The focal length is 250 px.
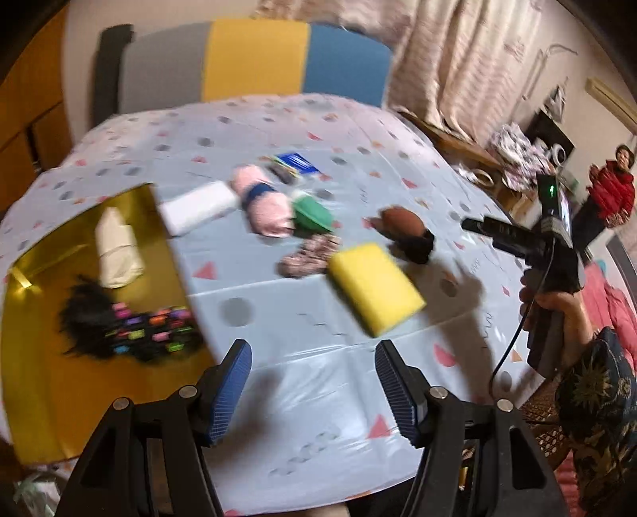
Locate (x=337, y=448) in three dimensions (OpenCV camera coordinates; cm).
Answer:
(2.0, 14.5, 17.2)

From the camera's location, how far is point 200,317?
21.7cm

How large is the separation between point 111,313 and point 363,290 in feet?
0.817

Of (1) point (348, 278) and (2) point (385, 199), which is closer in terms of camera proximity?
(1) point (348, 278)

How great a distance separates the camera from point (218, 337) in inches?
8.28

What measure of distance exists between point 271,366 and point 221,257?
0.135 m

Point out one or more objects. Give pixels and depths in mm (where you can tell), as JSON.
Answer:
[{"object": "white block", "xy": [197, 207], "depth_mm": 277}, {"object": "pink-and-black scrunchie", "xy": [309, 255], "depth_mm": 275}, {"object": "cream cloth roll", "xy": [118, 249], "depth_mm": 207}, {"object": "table", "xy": [279, 318], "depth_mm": 235}, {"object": "gold box", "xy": [48, 358]}, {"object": "green hat-shaped toy", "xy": [313, 213], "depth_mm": 288}]

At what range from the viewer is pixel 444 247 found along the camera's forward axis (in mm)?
369

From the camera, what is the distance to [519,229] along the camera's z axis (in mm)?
179

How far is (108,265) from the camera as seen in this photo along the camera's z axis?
0.191m

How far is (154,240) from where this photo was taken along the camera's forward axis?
0.842ft

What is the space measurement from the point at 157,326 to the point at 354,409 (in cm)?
18.5

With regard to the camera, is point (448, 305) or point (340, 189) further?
point (340, 189)

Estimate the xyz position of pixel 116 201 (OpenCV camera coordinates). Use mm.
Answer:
(-253, -99, 227)

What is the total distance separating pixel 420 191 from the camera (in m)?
0.457

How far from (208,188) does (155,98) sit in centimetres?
78.2

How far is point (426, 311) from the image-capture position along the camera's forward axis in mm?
282

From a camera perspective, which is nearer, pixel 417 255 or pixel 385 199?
pixel 417 255
